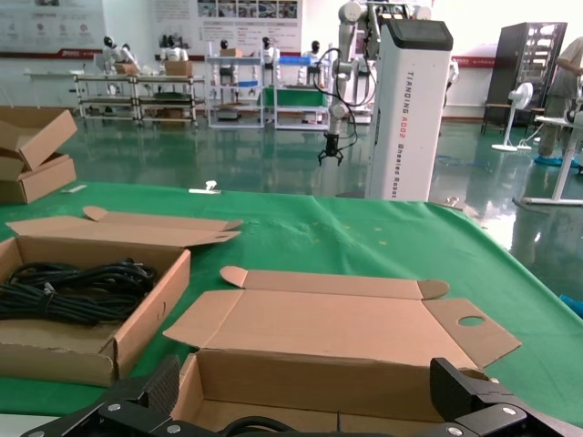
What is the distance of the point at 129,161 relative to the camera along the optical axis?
3.54 m

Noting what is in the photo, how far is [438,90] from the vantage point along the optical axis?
4.653 feet

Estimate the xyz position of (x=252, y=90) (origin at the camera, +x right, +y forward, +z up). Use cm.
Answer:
(-55.7, 492.0, 178.7)

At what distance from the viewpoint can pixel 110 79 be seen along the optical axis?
4684 mm

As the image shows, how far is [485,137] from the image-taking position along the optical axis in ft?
15.88

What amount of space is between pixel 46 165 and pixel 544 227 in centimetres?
279.9

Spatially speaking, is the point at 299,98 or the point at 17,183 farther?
the point at 299,98

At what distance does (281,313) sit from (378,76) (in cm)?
140.1

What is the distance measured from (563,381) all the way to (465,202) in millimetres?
2679

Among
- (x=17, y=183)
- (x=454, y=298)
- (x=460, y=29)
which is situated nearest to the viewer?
(x=454, y=298)

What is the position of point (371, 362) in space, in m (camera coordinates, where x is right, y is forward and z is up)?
(0.063, 0.287, -0.116)

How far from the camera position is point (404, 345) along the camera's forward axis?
1.051 feet

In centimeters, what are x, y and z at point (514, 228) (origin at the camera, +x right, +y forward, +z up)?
(148.8, 238.1, -5.5)

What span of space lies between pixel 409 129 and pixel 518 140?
3.99 m

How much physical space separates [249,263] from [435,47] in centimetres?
127.3

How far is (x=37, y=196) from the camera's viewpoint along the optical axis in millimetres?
730

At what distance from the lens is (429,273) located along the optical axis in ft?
1.68

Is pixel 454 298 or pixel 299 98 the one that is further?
pixel 299 98

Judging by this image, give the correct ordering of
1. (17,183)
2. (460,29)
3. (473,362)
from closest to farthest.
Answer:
(473,362) < (17,183) < (460,29)

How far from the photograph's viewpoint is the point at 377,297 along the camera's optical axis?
0.44m

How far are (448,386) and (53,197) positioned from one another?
84.2 cm

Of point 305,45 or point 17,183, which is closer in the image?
point 17,183

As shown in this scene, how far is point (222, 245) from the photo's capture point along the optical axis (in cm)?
57.8
